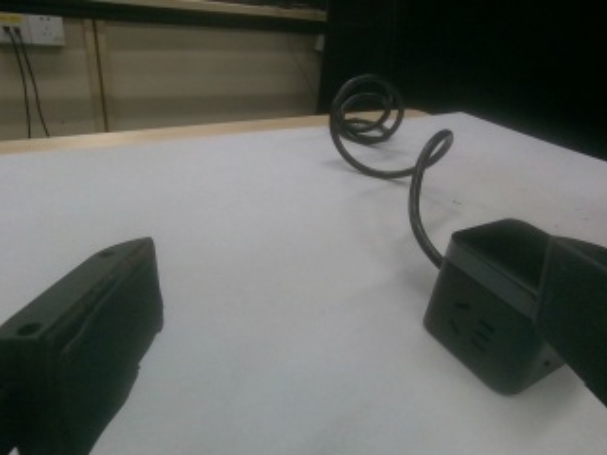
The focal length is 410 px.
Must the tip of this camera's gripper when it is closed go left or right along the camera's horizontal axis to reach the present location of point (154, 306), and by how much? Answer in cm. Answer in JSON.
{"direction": "left", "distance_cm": 4.0}

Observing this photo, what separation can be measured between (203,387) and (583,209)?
1.295 ft

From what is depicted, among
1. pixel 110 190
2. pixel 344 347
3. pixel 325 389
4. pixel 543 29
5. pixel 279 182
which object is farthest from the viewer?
pixel 543 29

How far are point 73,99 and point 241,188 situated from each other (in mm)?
1203

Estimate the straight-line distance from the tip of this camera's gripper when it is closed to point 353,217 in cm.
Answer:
21.6

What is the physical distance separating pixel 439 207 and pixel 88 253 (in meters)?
0.276

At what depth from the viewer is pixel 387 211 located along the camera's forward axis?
0.343 metres

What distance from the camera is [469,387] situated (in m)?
0.194

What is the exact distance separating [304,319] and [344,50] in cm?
142.4

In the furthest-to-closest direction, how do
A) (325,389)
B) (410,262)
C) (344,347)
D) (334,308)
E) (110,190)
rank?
1. (110,190)
2. (410,262)
3. (334,308)
4. (344,347)
5. (325,389)

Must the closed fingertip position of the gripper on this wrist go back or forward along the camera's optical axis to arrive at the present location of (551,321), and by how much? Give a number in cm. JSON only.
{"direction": "back", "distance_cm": 2.3}

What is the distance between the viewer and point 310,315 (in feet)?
0.737

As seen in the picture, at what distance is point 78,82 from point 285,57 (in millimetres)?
774

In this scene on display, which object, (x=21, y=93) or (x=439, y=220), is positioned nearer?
(x=439, y=220)

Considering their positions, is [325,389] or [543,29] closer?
[325,389]

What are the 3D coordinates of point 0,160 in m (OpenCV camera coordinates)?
(-0.245, -0.055, 0.333)

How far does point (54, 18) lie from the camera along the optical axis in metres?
1.125

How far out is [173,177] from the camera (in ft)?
1.144

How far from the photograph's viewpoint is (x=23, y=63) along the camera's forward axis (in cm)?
115.2

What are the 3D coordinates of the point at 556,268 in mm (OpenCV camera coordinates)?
(56, 9, 89)

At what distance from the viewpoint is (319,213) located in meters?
0.326

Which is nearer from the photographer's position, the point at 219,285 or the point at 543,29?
the point at 219,285

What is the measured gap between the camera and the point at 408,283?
0.260 m

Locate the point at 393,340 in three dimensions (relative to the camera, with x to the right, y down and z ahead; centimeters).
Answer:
(4.7, 5.9, 21.6)

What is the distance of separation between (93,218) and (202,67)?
134.6 cm

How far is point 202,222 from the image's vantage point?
29.2cm

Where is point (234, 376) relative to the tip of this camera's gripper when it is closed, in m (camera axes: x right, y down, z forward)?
(-0.042, 0.059, 0.071)
